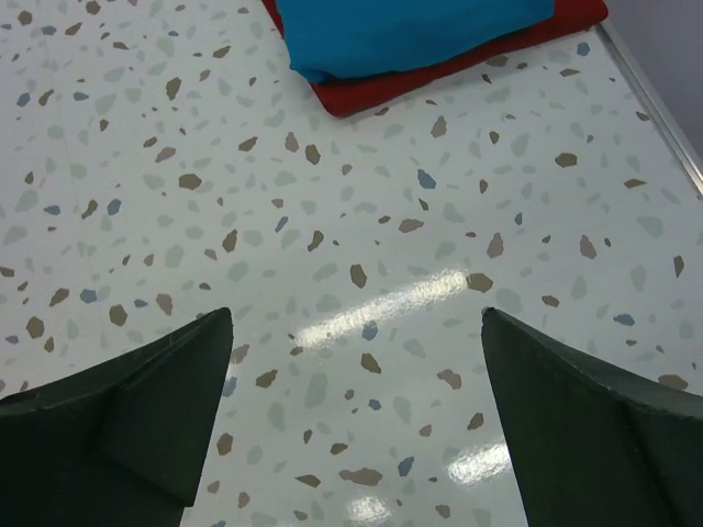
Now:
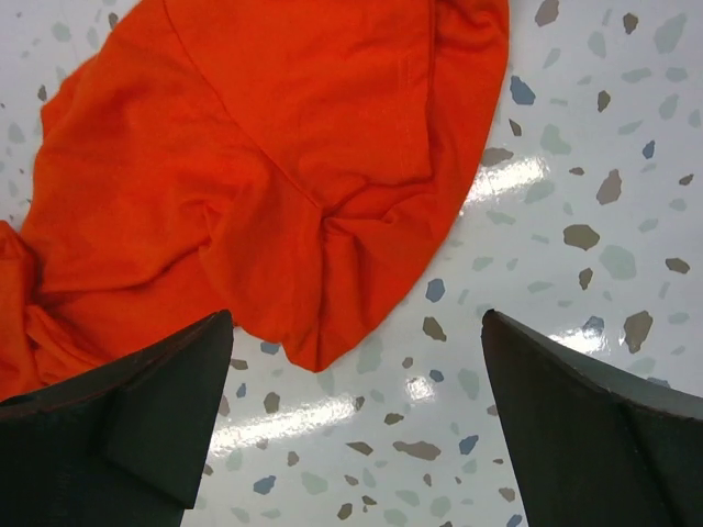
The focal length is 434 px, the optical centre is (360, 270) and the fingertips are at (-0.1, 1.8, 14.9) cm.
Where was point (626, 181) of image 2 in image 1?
[506, 241]
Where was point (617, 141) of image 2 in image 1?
[497, 214]
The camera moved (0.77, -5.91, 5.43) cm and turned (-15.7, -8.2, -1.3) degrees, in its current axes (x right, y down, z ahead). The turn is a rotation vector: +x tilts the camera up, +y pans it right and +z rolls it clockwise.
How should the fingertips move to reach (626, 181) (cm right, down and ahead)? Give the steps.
In image 1: (506, 241)
Lens distortion: small
With the camera's turn undone = (506, 241) rotated by (15.7, 8.2, 1.3) degrees = (593, 114)
Disparity in y = 114 - 181 = -67 px
Pixels from centre = 114 - 270 = -156 px
Depth = (focal length · move down - pixels from centre · move ahead) / disparity = (434 · (-5.91) - (-156) · 5.43) / (-67) = (-2564.94 - (-847.08)) / (-67) = -1717.86 / (-67) = 25.6 cm
Right of the camera ≈ 16.0 cm
Down from the camera ≈ -5.3 cm
Offset = (right, down, depth) - fingertips = (16.0, -5.3, 25.6) - (-0.1, 1.8, 14.9) = (16.1, -7.1, 10.7) cm
Between the fingers? no
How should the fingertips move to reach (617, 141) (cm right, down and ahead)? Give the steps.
In image 1: (497, 214)
Lens distortion: small
With the camera's turn undone = (497, 214) rotated by (15.7, 8.2, 1.3) degrees = (587, 82)
Disparity in y = 82 - 141 = -59 px
Pixels from centre = 82 - 270 = -188 px
Depth = (focal length · move down - pixels from centre · move ahead) / disparity = (434 · (-5.91) - (-188) · 5.43) / (-59) = (-2564.94 - (-1020.84)) / (-59) = -1544.1 / (-59) = 26.2 cm
Right of the camera ≈ 15.8 cm
Down from the camera ≈ -7.9 cm
Offset = (right, down, depth) - fingertips = (15.8, -7.9, 26.2) - (-0.1, 1.8, 14.9) = (15.9, -9.7, 11.3) cm
Between the fingers? no
